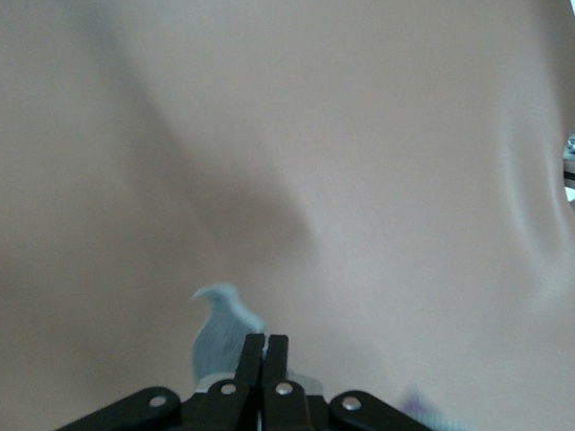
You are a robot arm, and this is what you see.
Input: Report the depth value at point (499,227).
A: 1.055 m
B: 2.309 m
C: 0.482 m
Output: C: 0.482 m
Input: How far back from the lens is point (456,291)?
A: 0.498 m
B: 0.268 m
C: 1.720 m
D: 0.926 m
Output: A: 0.498 m
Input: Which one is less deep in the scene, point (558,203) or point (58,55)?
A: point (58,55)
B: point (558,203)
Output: A: point (58,55)
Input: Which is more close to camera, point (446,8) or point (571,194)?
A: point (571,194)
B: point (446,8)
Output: B: point (446,8)
